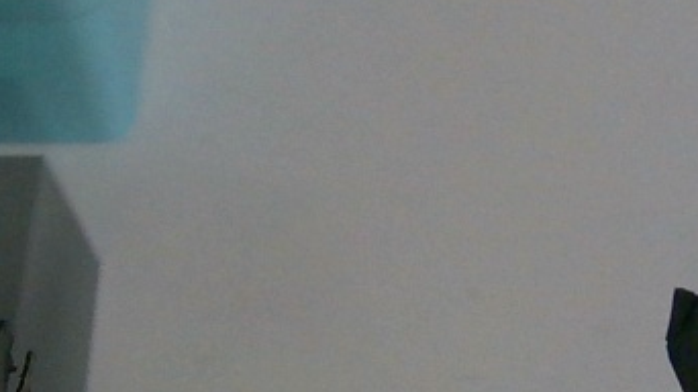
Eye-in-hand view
To line up with the square-recess cube at (9, 258), the gripper must shift left.
The fingertips would draw level with the square-recess cube at (9, 258) after a forward move of 97 mm.
